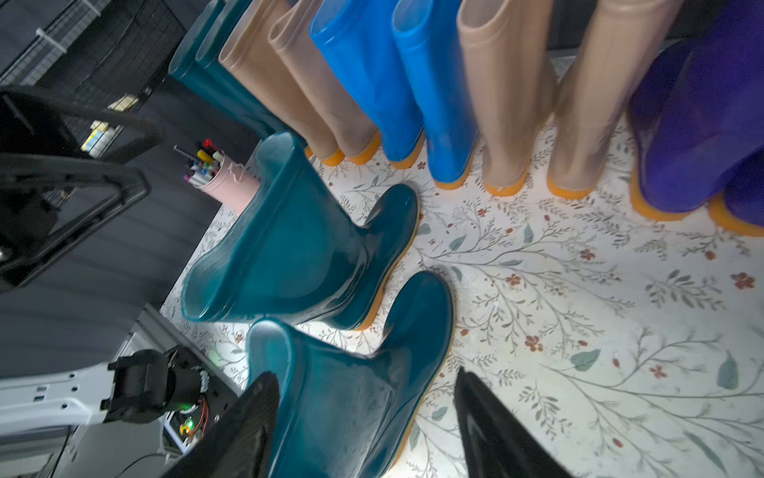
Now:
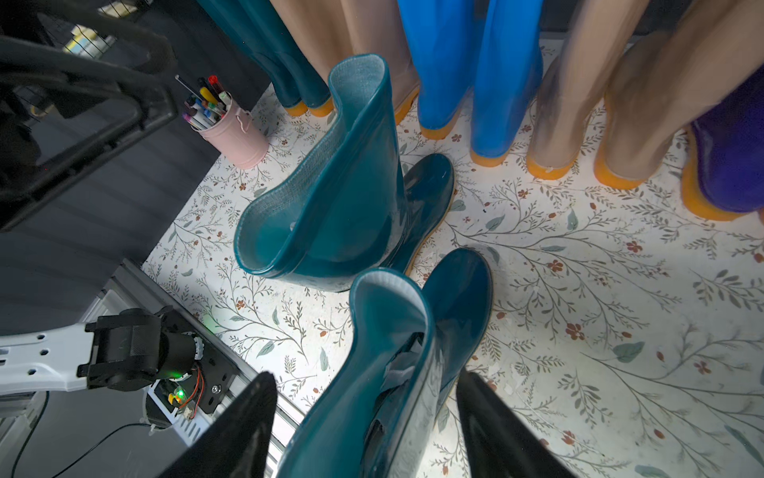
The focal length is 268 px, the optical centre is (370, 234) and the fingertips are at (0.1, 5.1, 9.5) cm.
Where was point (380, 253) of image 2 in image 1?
[338, 284]
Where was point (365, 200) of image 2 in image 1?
[298, 246]
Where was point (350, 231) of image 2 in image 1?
[287, 273]
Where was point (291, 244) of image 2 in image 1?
[219, 295]
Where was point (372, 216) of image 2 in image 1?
[311, 256]
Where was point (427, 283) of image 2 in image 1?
[393, 307]
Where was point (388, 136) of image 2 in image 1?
[314, 189]
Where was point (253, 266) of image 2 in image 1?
[195, 314]
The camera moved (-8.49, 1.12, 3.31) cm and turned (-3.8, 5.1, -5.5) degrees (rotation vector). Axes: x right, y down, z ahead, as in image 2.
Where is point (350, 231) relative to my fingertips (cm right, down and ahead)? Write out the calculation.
Same point in image 1: (287, 273)
Lens distortion: small
With the camera's turn undone = (287, 273) rotated by (3.8, -5.1, 5.5) degrees = (258, 247)
Parallax in x = 258 - 350 = -92 px
Pixels from centre = 258 - 370 = -112 px
Depth = (focal length × move right - pixels from centre × move ahead) / parallax = (268 × (-8.49) - (-112) × 3.31) / (-92) = (-2275.32 - (-370.72)) / (-92) = -1904.6 / (-92) = 20.7 cm
Right of the camera = (x - centre x) × depth / focal length = (350 - 370) × 20.7 / 268 = -1.5 cm
Down from the camera = (y - centre y) × depth / focal length = (231 - 234) × 20.7 / 268 = -0.2 cm
From the fingertips = (right, down, depth) - fingertips = (-1.5, -0.2, 20.7) - (0.1, 5.1, 9.5) = (-1.6, -5.3, 11.2) cm
Would closing now pinch that exact spot? no
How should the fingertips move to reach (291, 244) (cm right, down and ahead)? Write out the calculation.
Same point in image 1: (219, 295)
Lens distortion: small
With the camera's turn undone = (219, 295) rotated by (3.8, -5.1, 5.5) degrees = (183, 263)
Parallax in x = 183 - 291 = -108 px
Pixels from centre = 183 - 370 = -187 px
Depth = (focal length × move right - pixels from centre × move ahead) / parallax = (268 × (-8.49) - (-187) × 3.31) / (-108) = (-2275.32 - (-618.97)) / (-108) = -1656.35 / (-108) = 15.3 cm
Right of the camera = (x - centre x) × depth / focal length = (291 - 370) × 15.3 / 268 = -4.5 cm
Down from the camera = (y - centre y) × depth / focal length = (244 - 234) × 15.3 / 268 = 0.6 cm
From the fingertips = (right, down, depth) - fingertips = (-4.5, 0.6, 15.3) - (0.1, 5.1, 9.5) = (-4.6, -4.5, 5.8) cm
Would closing now pinch that exact spot? no
